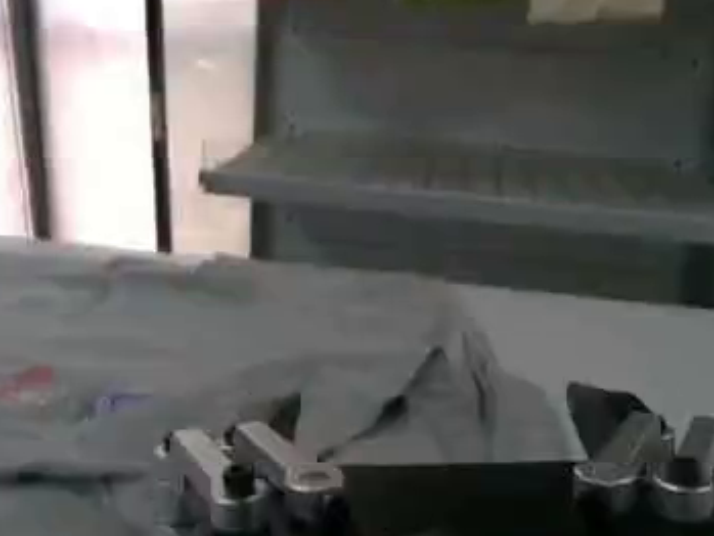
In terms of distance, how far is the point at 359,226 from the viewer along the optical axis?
4.747 feet

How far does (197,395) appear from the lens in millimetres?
352

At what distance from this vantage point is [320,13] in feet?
4.45

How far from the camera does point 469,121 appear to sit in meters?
1.37

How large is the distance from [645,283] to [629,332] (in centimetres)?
99.7

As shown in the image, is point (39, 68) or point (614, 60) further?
point (39, 68)

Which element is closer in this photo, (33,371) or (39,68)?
(33,371)

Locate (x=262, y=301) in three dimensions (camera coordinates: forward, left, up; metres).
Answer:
(0.475, 0.063, -0.023)

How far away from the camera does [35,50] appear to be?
5.794ft

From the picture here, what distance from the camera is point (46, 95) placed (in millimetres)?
1799

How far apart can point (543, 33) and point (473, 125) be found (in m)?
0.22

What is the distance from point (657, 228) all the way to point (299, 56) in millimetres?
789

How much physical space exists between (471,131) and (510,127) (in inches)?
3.13

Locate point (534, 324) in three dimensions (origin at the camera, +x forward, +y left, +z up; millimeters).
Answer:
(458, -123, -39)

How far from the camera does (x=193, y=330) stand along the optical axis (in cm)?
42.9

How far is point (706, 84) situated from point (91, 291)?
3.975 feet

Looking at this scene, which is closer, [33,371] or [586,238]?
[33,371]

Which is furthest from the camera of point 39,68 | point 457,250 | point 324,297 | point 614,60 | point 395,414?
point 39,68

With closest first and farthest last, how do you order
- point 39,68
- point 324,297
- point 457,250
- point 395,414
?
point 395,414
point 324,297
point 457,250
point 39,68

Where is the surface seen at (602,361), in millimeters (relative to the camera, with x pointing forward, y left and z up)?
(408, -153, -58)

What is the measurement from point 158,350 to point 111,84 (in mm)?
1518

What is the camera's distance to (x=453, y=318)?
45.5cm

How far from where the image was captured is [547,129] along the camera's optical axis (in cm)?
134.1
